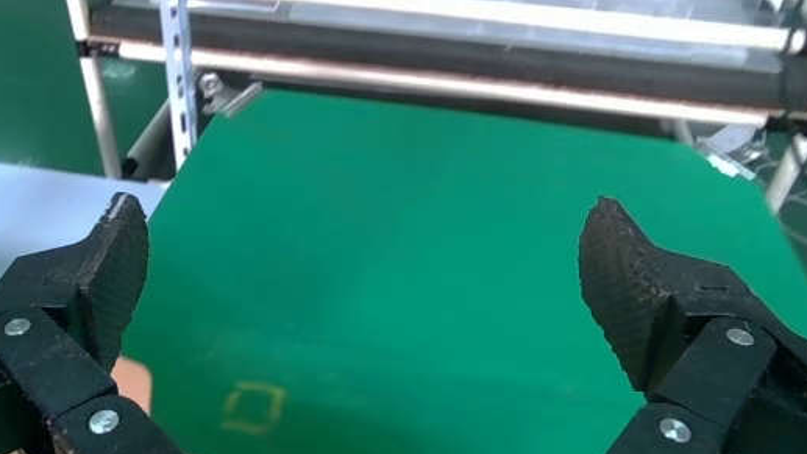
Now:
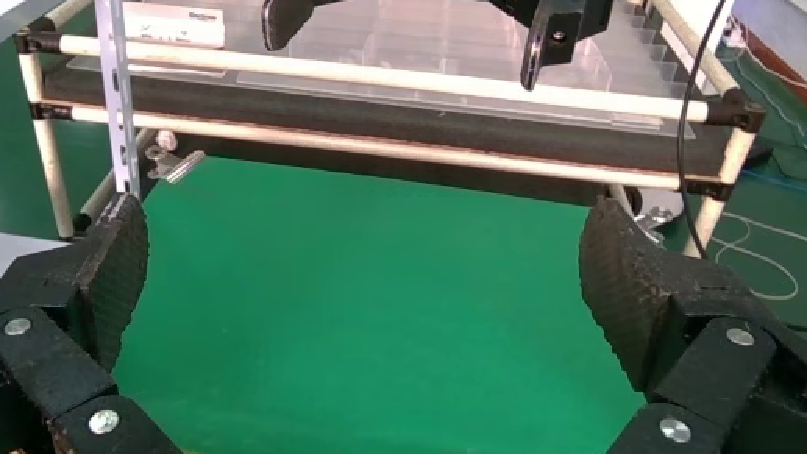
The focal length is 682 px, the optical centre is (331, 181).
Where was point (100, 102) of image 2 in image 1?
[150, 35]
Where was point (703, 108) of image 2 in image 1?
[800, 36]
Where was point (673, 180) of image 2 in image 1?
[759, 117]
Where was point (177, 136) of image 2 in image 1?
[223, 77]
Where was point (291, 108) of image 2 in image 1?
[347, 43]
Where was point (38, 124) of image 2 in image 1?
[85, 62]
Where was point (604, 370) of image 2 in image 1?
hidden
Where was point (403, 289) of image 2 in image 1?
[481, 223]
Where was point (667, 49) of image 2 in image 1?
out of view
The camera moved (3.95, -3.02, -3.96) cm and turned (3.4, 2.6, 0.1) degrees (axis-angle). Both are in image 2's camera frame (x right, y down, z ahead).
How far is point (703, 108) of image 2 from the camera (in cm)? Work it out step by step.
Same point in image 1: (800, 36)
Lens distortion: small
Without the rotation = (800, 36) rotated by (-3.4, -2.6, -0.1) degrees = (751, 81)
Shift in x = 751 - 703 = 48 px
Pixels from centre = 751 - 331 = 420 px
Depth = (focal length × move right - pixels from centre × move ahead) / shift = (682 × 3.95 - 420 × (-3.96)) / 48 = (2693.9 - (-1663.2)) / 48 = 4357.1 / 48 = 90.8 cm
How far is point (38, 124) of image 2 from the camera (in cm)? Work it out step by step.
Same point in image 1: (85, 62)
Lens distortion: small
Without the rotation = (85, 62) rotated by (-3.4, -2.6, -0.1) degrees = (52, 102)
Shift in y = 102 - 124 = -22 px
Pixels from centre = 102 - 181 = -79 px
Depth = (focal length × move down - pixels from centre × move ahead) / shift = (682 × (-3.02) - (-79) × (-3.96)) / (-22) = (-2059.64 - 312.84) / (-22) = -2372.48 / (-22) = 107.8 cm
